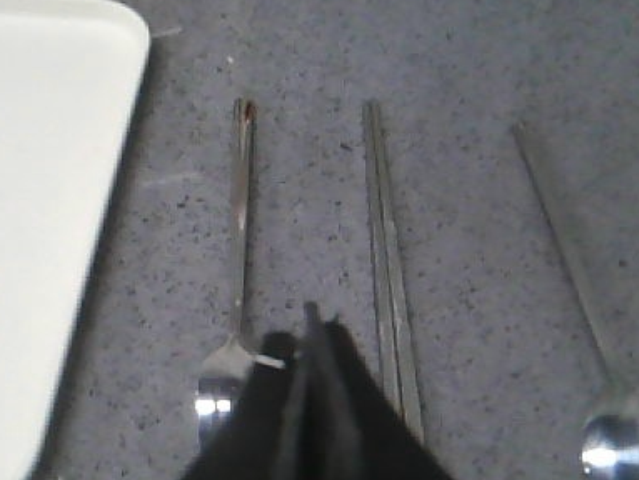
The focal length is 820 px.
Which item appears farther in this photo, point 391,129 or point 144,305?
point 391,129

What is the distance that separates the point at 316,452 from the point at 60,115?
313 mm

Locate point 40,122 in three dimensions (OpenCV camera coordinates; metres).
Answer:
(-0.127, -0.053, 0.367)

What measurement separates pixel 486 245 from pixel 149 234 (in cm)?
13.9

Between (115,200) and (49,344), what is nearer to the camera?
(49,344)

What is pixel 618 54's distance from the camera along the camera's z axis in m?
0.417

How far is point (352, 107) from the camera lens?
0.386 meters

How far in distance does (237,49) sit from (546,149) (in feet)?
0.515

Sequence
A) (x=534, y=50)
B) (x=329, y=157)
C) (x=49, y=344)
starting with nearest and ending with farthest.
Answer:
(x=49, y=344) → (x=329, y=157) → (x=534, y=50)

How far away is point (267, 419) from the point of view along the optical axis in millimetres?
89

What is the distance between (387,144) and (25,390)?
0.184 meters

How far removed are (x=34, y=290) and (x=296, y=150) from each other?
126 mm

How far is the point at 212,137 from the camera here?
370 mm

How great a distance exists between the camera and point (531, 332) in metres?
0.321

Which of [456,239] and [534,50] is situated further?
[534,50]

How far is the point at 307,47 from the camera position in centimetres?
40.9

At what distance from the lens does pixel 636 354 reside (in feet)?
1.044

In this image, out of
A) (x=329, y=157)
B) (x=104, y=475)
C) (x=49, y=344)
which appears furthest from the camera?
(x=329, y=157)

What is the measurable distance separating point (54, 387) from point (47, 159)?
0.115m

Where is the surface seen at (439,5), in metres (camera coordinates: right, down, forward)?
(0.064, -0.125, 0.433)

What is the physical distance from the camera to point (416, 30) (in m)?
0.420

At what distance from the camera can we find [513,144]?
1.238 feet

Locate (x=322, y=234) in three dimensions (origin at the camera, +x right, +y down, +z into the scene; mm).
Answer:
(1, -2, 342)
